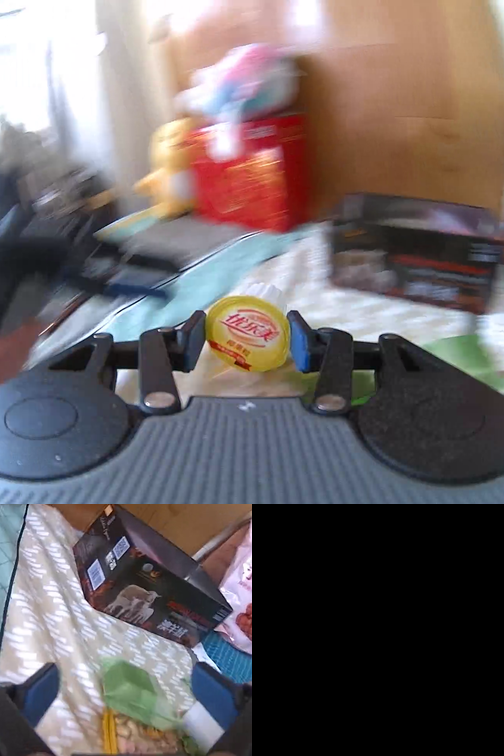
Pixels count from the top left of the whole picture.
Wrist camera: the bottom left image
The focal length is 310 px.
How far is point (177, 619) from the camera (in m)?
0.396
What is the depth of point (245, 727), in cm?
7.1
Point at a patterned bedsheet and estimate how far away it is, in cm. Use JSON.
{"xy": [48, 601], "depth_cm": 28.9}
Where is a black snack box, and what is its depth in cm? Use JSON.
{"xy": [147, 581], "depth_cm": 33.7}
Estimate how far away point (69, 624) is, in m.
0.280
